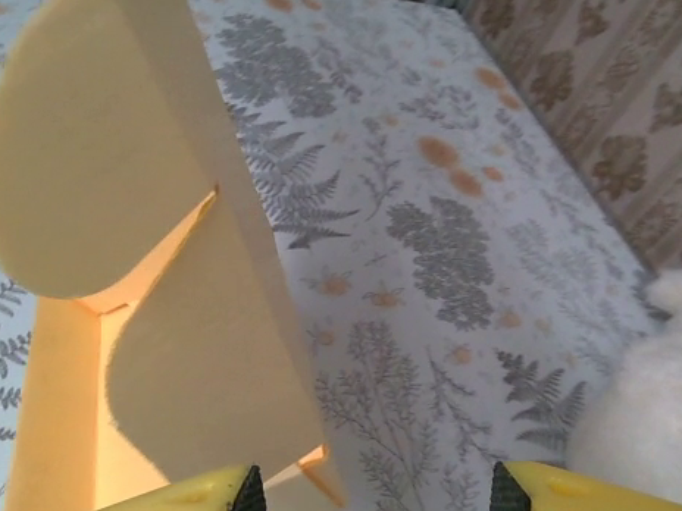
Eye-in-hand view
Quick one: the surface at column 666, row 190 nearer the lens than the surface at column 610, row 314? No.
What distance is there between the surface at column 588, row 502 and the surface at column 610, row 314 in metres? Digits only. 0.419
How far from the camera would you say the surface at column 102, row 309 is in metres? Digits only. 0.292
Can you tell how far the surface at column 378, row 335 is from the camera in metres? Digits only. 0.367
